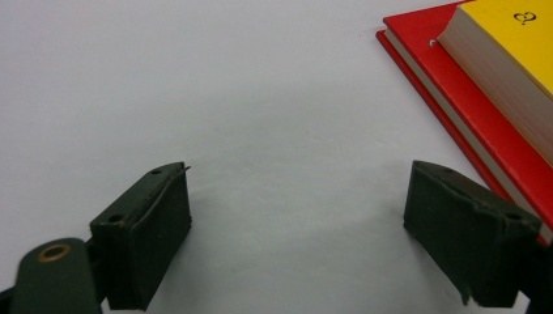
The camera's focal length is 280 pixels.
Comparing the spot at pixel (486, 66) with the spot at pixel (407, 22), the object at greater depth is the spot at pixel (407, 22).
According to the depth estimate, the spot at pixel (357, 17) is 16 cm from the camera.
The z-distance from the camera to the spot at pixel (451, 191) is 7 cm.
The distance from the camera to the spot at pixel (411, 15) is 14 cm.
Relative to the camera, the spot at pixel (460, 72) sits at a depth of 12 cm.
